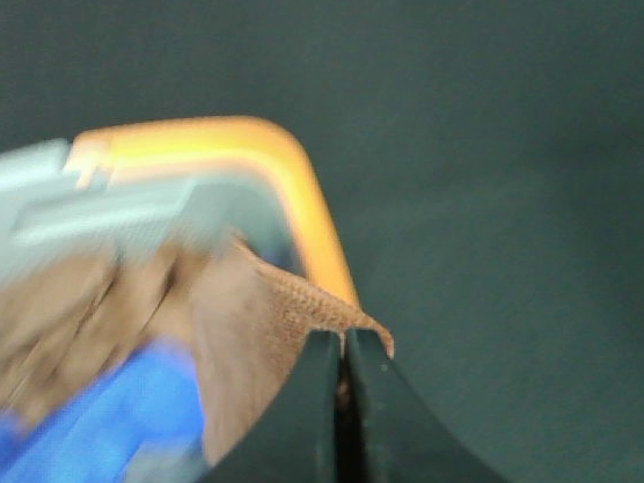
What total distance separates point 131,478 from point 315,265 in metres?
0.189

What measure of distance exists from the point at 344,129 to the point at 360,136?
0.063 feet

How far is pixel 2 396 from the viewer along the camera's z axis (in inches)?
16.47

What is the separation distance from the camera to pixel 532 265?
559mm

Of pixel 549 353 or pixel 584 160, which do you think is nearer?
pixel 549 353

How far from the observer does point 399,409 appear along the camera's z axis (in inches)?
3.38

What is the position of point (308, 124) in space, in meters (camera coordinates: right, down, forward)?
(-0.014, -0.125, 0.606)

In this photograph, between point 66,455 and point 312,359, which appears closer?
point 312,359

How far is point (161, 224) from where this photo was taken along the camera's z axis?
43.7 centimetres

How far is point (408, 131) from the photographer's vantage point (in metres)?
0.612

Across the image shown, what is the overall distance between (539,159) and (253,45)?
1.114ft

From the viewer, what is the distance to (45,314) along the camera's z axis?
1.400ft

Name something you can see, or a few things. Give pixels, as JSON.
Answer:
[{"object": "reddish-brown towel", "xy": [254, 317]}]

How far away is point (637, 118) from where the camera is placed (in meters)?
0.637

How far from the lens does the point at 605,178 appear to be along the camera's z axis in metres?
0.603

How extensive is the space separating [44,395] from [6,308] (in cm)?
6.8

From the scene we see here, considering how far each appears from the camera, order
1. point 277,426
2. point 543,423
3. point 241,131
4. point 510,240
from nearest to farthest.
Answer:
point 277,426, point 241,131, point 543,423, point 510,240

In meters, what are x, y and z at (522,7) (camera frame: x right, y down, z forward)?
(0.248, -0.289, 0.695)
